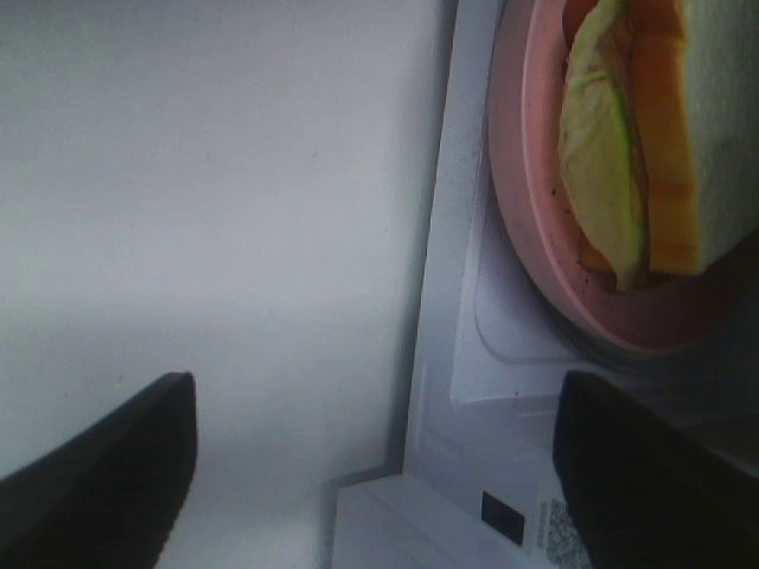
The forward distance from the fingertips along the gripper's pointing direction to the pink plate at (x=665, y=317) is 15.5 centimetres.
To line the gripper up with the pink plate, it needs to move 14.1 centimetres to the right.
